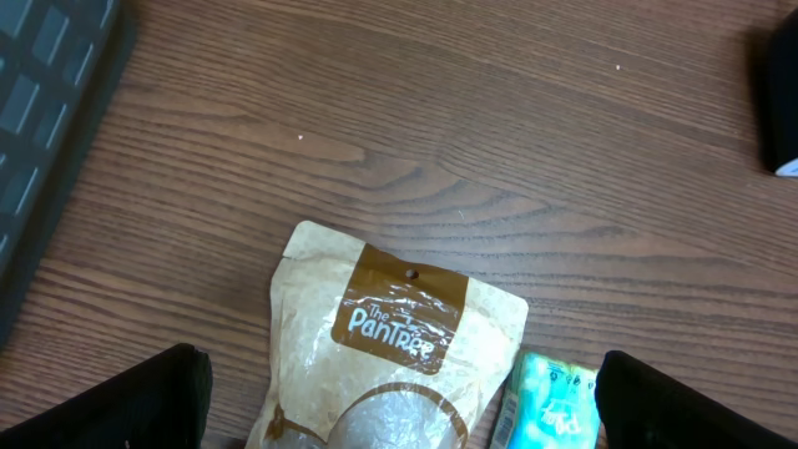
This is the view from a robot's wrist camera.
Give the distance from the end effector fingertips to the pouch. 13.6 centimeters
